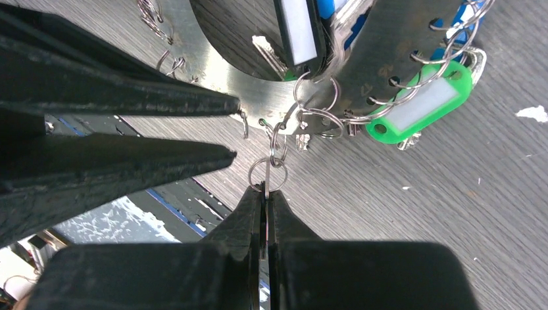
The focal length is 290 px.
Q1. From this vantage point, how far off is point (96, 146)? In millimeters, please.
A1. 96 mm

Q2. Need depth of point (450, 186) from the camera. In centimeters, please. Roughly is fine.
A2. 14 cm

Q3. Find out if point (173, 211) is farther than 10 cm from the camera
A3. yes

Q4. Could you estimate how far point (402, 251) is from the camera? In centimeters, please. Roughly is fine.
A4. 3 cm

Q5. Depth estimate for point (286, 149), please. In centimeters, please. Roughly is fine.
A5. 17 cm

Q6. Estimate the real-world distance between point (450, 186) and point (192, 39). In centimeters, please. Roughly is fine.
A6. 15 cm

